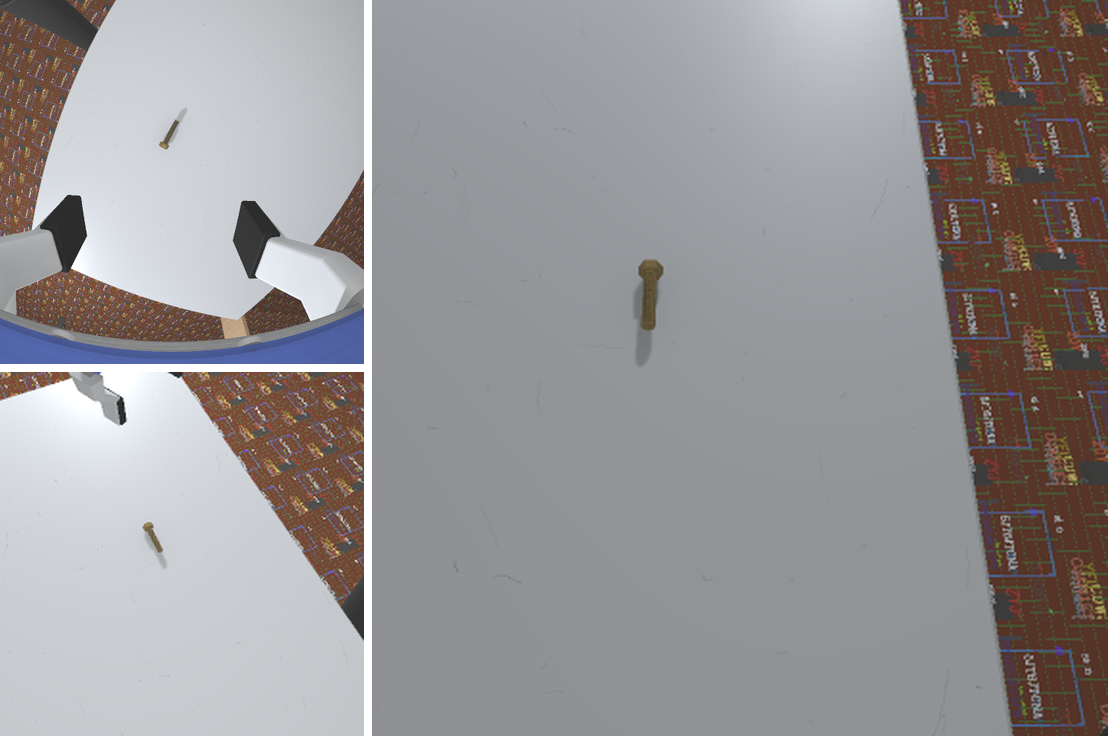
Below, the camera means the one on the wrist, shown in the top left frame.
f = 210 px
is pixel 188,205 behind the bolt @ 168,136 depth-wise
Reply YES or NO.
YES
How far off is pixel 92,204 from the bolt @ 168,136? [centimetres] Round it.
18 centimetres
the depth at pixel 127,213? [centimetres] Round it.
36 centimetres
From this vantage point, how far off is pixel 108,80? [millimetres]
274 millimetres
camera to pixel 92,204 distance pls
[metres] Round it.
0.35 metres
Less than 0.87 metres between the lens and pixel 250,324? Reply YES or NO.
NO
